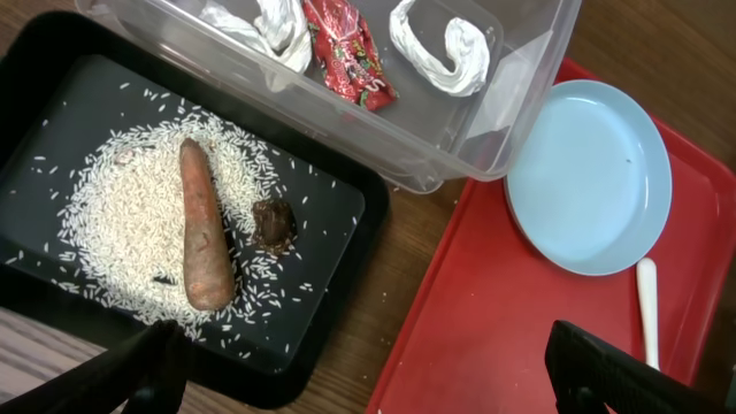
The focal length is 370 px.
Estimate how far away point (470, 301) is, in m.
0.334
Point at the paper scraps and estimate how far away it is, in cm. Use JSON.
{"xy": [467, 60], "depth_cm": 31.4}
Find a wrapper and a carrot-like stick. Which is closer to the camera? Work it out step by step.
Wrapper: pixel (344, 52), depth ~ 30.4 cm
Carrot-like stick: pixel (206, 248), depth ~ 26.3 cm
Comparison: 26.3 < 30.4
Closer: carrot-like stick
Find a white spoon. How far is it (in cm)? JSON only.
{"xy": [648, 311], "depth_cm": 36.4}
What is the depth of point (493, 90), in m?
0.311
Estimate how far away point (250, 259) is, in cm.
29.4
